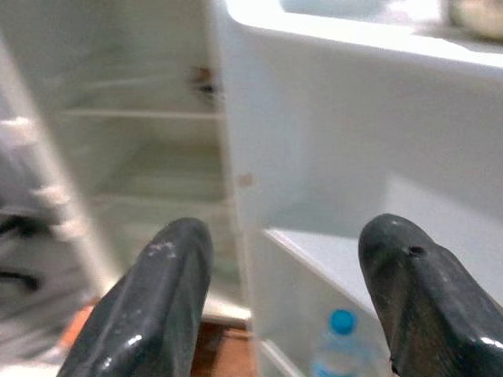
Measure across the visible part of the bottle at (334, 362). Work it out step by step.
Physical size ≈ 6.9 cm
Edges: (313, 361), (359, 364)
Size in pixels = √((359 - 313)² + (364 - 361)²) = 46 px
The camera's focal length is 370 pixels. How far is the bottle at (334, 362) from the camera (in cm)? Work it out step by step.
Distance = focal length · physical size / size in pixels = 370 · 6.9 / 46 = 55.5 cm
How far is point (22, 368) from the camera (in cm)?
92.8
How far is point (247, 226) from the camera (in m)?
0.488
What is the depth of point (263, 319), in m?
0.588
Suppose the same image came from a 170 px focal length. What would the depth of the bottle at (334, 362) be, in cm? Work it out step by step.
Distance = focal length · physical size / size in pixels = 170 · 6.9 / 46 = 25.5 cm
